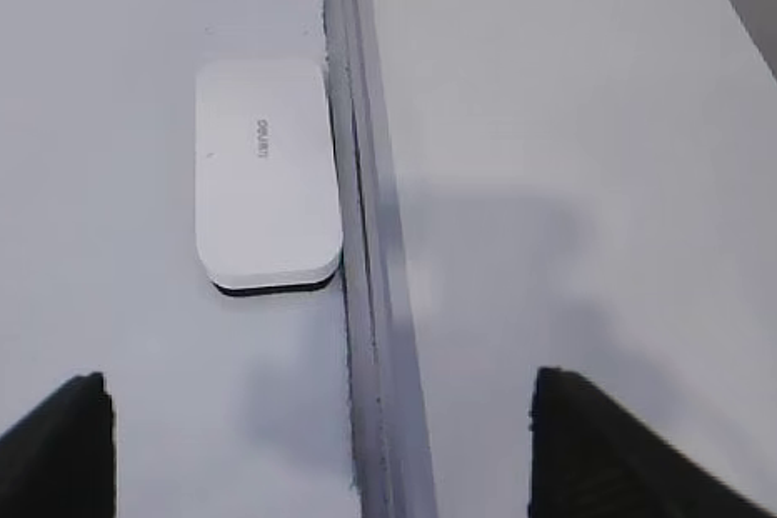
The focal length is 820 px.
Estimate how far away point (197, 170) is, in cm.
36.5
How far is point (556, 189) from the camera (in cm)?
39.0
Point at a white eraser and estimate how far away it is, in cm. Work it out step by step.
Position in the image: (267, 194)
Edge pixels: (195, 176), (335, 172)
Size in pixels = √((335 − 195)² + (176 − 172)²) = 140 px
True size ≈ 6.2 cm
Distance from the camera = focal length × true size ÷ size in pixels = 820 × 6.2 ÷ 140 = 36.3 cm
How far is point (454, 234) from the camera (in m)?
0.374
